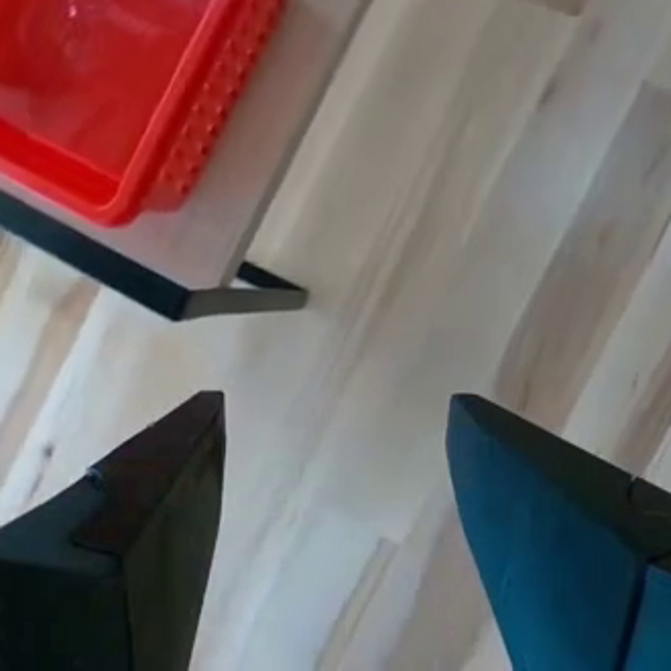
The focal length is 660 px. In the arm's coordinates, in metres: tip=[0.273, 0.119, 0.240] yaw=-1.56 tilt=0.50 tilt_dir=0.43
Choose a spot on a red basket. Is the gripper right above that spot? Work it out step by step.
Red basket: at (55, 51)
Spot straight below the gripper: (412, 393)
Gap right in the picture: about -0.124 m
Gap up in the picture: about 0.132 m
Picture right, in the arm's axes = (cos(yaw), sin(yaw)) = (cos(-1.56), sin(-1.56)) = (0.011, -1.000)
Picture up, in the arm's axes = (-sin(yaw), cos(yaw)) = (1.000, 0.011)
Move = gap right * picture right + gap up * picture up = -0.124 * (0.011, -1.000) + 0.132 * (1.000, 0.011) = (0.131, 0.125) m
Target = tip + move = (0.273, 0.119) + (0.131, 0.125) = (0.404, 0.244) m
Distance to move = sqrt(0.131^2 + 0.125^2) = 0.181 m
Lined up (within 0.02 m)? 0.181 >= 0.02, so no
